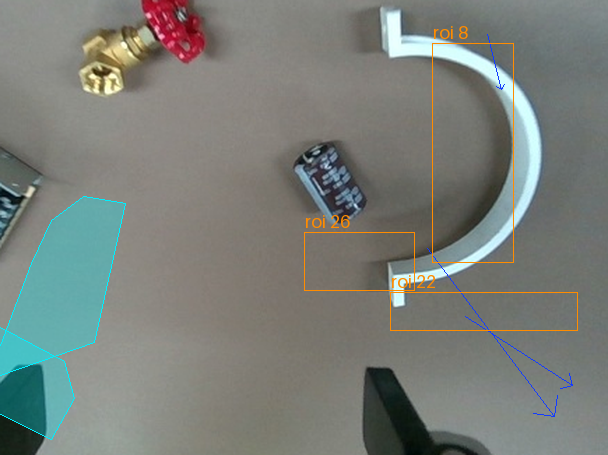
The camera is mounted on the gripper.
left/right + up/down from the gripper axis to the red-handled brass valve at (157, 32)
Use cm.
Correction is 3.4 centimetres to the left and 13.7 centimetres up.
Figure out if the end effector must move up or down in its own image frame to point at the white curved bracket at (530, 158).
Shift up, then it points at the white curved bracket at (530, 158).
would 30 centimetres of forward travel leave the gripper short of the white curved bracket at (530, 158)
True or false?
False
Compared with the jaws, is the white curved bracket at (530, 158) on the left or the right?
For the white curved bracket at (530, 158), it's right.
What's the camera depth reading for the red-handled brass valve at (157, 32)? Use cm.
About 29.5 centimetres.
